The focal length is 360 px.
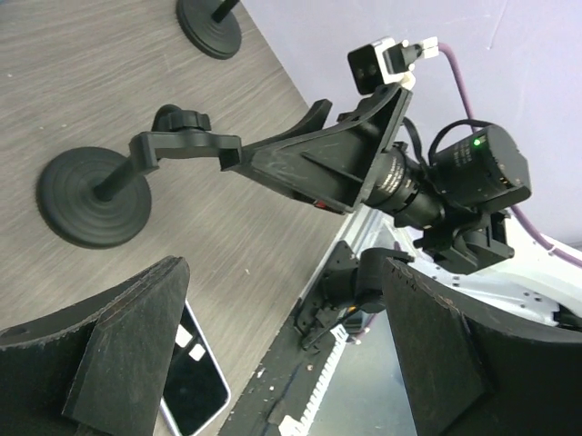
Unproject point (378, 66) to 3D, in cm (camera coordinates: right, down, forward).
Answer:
(7.3, -12.9, 30.0)

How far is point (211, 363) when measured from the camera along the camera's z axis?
419 mm

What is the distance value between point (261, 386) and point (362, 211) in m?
0.408

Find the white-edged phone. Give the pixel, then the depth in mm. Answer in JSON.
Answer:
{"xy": [198, 387], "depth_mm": 401}

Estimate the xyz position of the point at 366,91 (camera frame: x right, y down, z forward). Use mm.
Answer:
(68, -117, 324)

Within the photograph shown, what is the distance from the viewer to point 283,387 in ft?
1.618

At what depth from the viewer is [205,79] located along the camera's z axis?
53.5 cm

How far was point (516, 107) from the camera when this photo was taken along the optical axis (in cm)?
59.2

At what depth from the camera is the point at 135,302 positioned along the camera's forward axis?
96mm

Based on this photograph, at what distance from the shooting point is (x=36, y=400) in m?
0.060

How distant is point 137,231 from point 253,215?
18.0 centimetres

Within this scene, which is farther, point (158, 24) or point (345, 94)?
point (345, 94)

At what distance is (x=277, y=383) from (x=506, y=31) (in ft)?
2.030

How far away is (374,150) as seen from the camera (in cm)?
25.3

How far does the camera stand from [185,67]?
512 millimetres

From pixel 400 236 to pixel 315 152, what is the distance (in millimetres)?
629

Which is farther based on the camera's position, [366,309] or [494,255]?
[366,309]

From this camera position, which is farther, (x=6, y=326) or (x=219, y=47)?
(x=219, y=47)
